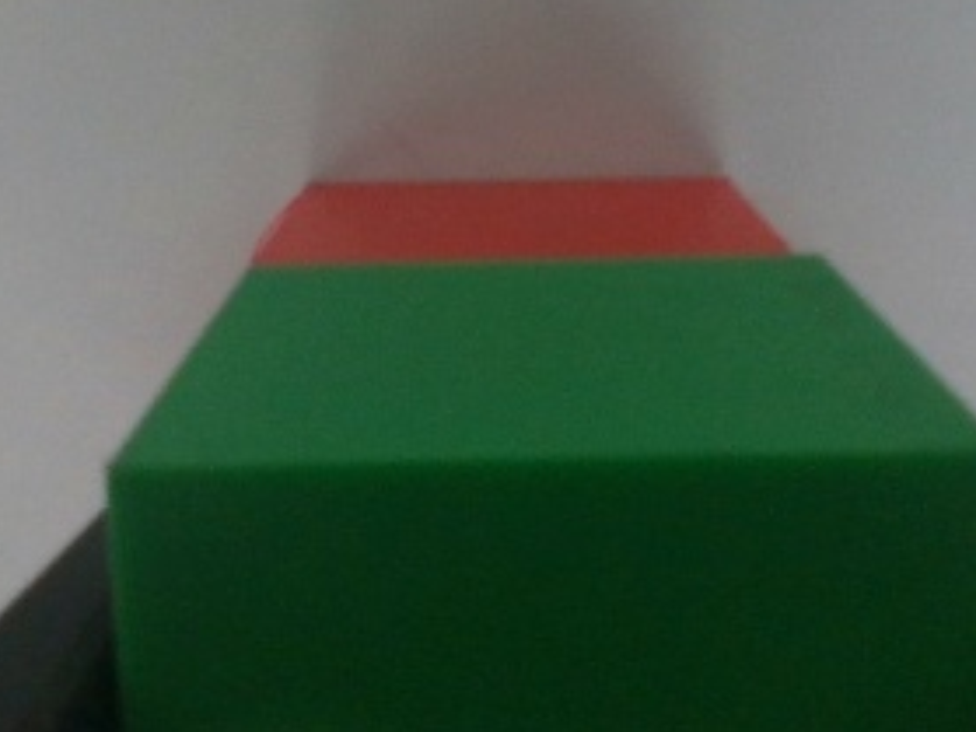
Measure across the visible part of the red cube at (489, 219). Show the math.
Real size ≈ 5.2 cm
Edge pixels: (274, 223), (760, 216)
Size in the image = √((760 - 274)² + (223 - 216)²) = 486 px
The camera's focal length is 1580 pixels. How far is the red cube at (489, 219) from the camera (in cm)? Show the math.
Depth = focal length · real size / size in the image = 1580 · 5.2 / 486 = 16.9 cm
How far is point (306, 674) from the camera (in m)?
0.090
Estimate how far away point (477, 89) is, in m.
0.177
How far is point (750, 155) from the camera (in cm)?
17.9
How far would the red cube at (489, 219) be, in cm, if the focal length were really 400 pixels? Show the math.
Depth = focal length · real size / size in the image = 400 · 5.2 / 486 = 4.3 cm
